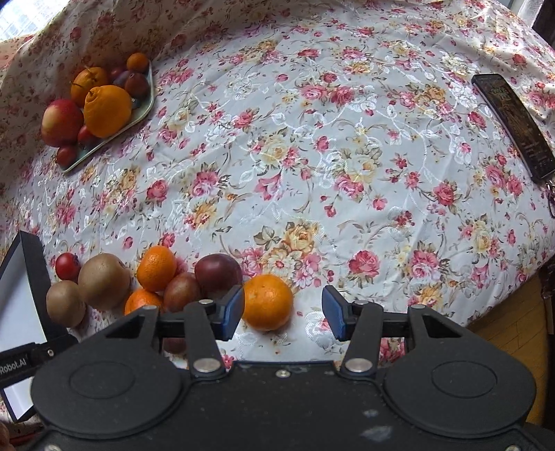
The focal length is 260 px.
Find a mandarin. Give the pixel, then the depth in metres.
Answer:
(267, 301), 0.173 metres

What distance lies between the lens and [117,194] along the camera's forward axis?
0.247 meters

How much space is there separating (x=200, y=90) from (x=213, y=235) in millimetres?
179

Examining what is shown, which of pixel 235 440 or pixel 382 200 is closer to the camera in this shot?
pixel 235 440

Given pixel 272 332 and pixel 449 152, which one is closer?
pixel 272 332

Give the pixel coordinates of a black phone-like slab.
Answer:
[512,127]

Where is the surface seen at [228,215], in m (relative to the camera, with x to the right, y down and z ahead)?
(-0.050, -0.011, 0.225)

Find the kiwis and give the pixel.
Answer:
(103, 279)

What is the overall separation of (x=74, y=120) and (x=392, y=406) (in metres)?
0.425

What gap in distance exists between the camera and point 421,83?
0.787ft

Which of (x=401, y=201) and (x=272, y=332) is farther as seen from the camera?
(x=401, y=201)

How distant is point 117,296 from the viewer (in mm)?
199

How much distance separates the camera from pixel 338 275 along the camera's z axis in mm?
204

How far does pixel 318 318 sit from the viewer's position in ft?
0.626

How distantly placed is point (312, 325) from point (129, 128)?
31.4 centimetres

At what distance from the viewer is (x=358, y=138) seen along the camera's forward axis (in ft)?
0.756

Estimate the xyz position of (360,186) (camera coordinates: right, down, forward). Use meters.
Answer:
(0.067, -0.036, 0.219)

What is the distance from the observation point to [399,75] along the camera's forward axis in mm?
246

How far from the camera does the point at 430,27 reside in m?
0.266

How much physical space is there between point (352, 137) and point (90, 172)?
1.054 feet
